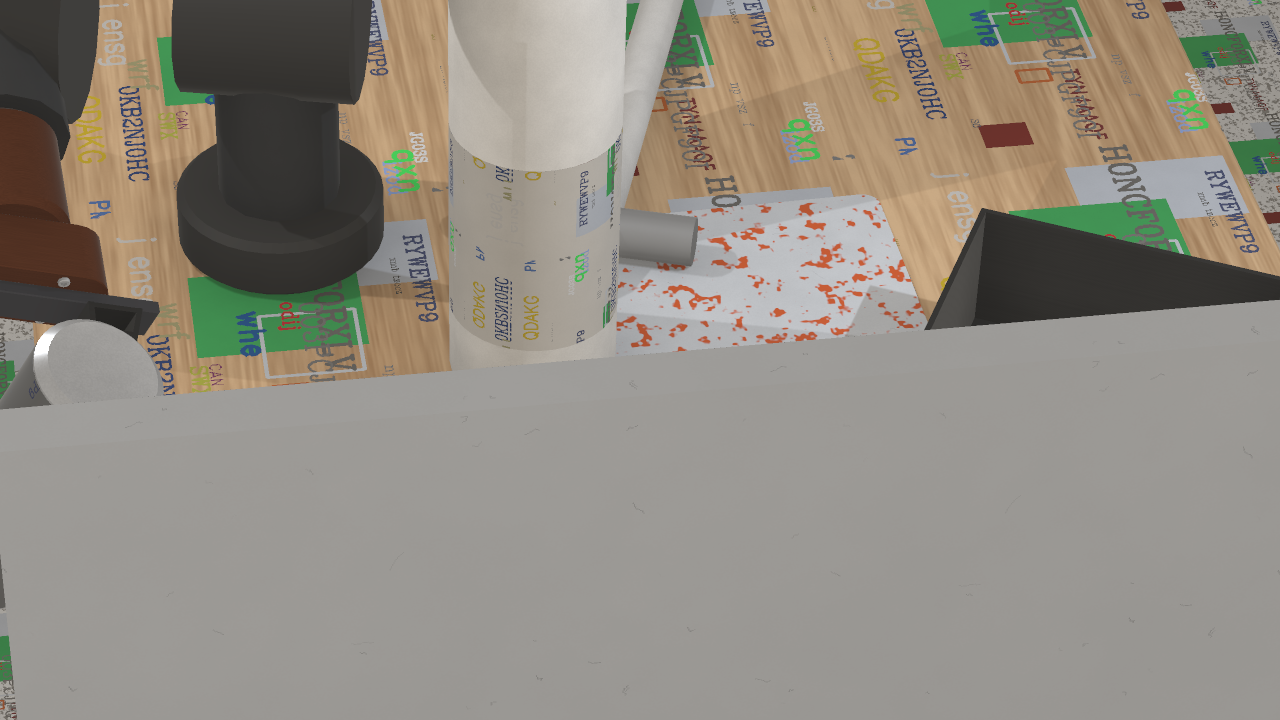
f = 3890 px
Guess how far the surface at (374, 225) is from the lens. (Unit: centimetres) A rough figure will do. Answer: ~210 cm
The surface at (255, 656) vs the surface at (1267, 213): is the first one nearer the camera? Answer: Yes
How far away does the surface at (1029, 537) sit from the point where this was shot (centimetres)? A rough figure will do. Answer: ~127 cm
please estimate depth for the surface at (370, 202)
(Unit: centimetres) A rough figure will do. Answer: ~210 cm
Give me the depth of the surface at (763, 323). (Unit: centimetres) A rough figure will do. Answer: ~209 cm
